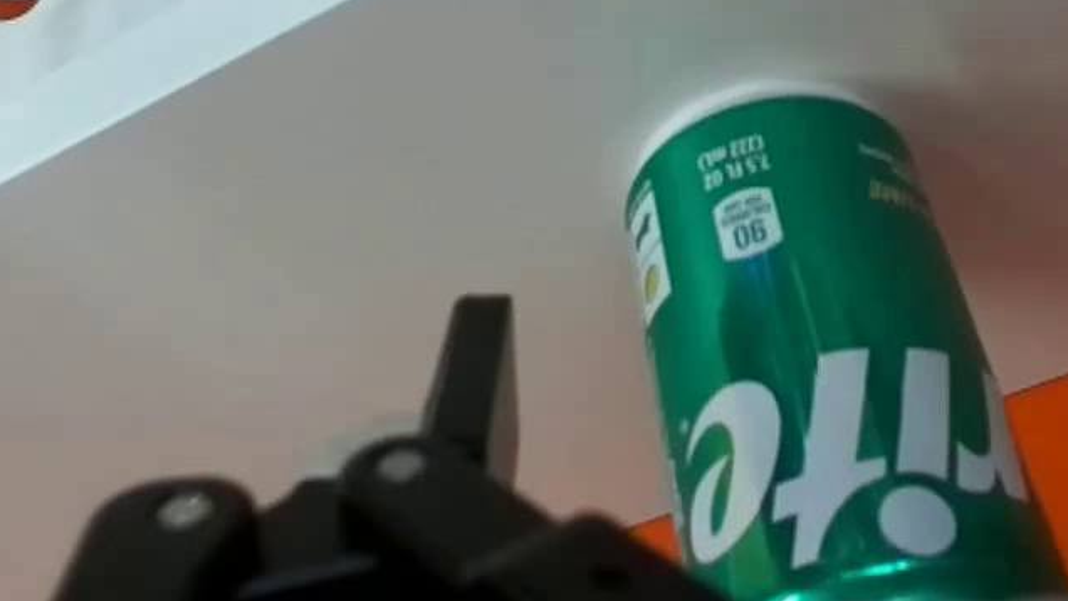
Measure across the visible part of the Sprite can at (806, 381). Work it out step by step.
Physical size: about 5.2 cm
Opposite edges: (663, 434), (973, 320)
Size in the image = sqrt((973 - 663)^2 + (434 - 320)^2) = 330 px
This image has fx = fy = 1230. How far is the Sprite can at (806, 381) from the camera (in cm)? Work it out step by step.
Depth = focal length * physical size / size in the image = 1230 * 5.2 / 330 = 19.4 cm
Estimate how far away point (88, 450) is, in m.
0.282
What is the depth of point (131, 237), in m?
0.231
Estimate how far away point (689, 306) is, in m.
0.198
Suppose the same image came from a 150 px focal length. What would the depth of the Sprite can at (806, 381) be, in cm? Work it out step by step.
Depth = focal length * physical size / size in the image = 150 * 5.2 / 330 = 2.4 cm
